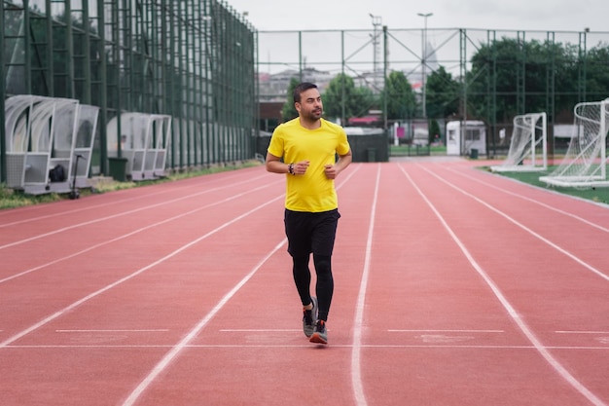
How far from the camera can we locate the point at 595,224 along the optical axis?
18688 mm

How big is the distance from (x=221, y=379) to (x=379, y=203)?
19596 mm

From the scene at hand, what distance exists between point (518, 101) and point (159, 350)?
71036 millimetres

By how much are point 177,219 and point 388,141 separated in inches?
2175

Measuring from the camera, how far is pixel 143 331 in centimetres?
840

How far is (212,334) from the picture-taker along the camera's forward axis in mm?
8250

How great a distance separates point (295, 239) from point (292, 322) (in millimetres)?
1142

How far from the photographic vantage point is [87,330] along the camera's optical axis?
27.8 feet

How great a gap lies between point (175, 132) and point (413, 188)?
60.7 ft

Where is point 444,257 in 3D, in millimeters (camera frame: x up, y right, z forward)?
(-700, 1794, 13758)

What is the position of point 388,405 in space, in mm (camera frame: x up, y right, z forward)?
(-1100, 457, 5816)

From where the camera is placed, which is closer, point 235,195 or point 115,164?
point 235,195

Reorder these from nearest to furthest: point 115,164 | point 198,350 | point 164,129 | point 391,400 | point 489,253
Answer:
point 391,400 → point 198,350 → point 489,253 → point 115,164 → point 164,129

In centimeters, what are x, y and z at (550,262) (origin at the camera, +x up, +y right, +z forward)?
(-73, 301, 1312)

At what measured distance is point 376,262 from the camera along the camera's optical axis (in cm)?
1326

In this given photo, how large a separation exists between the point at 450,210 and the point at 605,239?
7.17 meters

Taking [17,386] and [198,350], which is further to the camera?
[198,350]

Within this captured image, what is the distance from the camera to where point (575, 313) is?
363 inches

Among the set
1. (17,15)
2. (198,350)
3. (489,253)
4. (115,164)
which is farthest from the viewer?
(115,164)

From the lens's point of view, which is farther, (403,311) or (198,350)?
(403,311)

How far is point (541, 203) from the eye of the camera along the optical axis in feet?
82.3

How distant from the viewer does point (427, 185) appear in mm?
36031

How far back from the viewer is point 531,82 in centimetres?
7781
